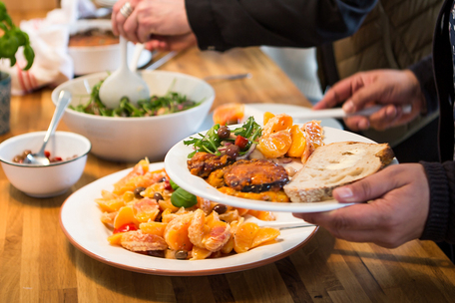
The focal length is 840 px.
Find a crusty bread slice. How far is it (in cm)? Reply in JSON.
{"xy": [336, 168], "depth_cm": 92.2}
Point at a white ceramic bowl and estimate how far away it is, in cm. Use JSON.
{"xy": [138, 130], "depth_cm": 121.4}
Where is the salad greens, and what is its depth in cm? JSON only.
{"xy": [137, 108], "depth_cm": 129.8}
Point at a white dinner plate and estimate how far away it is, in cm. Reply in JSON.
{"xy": [123, 258], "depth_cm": 97.1}
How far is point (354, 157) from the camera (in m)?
0.94
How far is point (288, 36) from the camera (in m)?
1.39
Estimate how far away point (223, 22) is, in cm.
137.9
